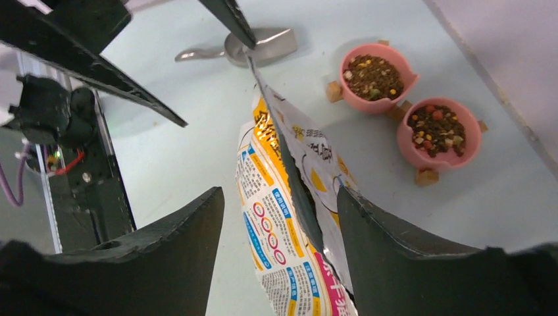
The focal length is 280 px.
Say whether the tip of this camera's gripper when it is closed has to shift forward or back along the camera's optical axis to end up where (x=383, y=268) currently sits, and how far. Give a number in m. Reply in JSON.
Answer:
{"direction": "back", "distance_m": 0.066}

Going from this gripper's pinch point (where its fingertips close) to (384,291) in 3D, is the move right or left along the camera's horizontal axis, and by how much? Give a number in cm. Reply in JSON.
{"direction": "right", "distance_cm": 3.1}

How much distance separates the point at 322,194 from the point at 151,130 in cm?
42.6

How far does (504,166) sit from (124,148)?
0.698 m

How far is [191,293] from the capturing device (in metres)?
0.097

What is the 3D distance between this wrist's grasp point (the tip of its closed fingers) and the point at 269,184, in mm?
150

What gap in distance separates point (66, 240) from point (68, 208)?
0.180ft

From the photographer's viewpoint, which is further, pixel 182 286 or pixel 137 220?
pixel 137 220

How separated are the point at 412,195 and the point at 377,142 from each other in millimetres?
111

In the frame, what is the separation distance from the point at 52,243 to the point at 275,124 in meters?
0.482

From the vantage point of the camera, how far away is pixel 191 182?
1.653 feet

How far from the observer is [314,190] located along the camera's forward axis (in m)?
0.213

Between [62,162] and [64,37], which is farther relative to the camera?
[62,162]

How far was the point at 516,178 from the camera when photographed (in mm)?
502

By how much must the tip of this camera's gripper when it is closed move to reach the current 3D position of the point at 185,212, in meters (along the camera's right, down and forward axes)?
(-0.034, 0.002, -0.047)

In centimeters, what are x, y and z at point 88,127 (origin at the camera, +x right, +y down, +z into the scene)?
(-35.0, -5.8, 50.9)

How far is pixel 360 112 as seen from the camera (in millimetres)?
538

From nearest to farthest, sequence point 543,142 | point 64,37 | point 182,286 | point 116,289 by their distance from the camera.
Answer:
1. point 116,289
2. point 182,286
3. point 64,37
4. point 543,142

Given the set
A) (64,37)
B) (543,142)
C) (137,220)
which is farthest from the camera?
(543,142)

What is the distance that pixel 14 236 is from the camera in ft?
1.570

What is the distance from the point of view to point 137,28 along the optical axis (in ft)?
1.971

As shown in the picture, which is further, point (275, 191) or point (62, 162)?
point (62, 162)

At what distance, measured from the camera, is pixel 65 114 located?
17.05 inches

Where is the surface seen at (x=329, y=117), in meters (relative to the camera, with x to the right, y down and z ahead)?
(0.092, -0.079, 0.536)

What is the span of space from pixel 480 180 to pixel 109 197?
0.658 m

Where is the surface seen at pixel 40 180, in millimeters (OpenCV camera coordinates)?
(-436, 38, 506)

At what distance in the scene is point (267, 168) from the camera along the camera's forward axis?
0.971ft
